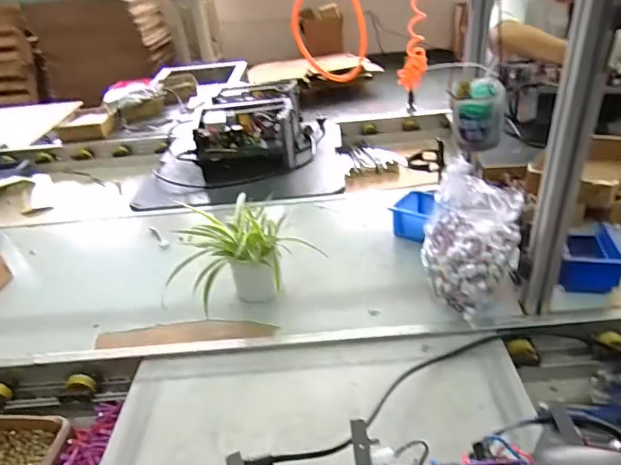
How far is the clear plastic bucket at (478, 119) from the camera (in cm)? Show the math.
Edge pixels: (478, 77), (478, 152)
Actual span ≈ 9.3 cm
Apparent span = 152 - 77 = 75 px
Focal length ≈ 470 px
Depth = focal length * actual span / apparent span = 470 * 9.3 / 75 = 58.3 cm
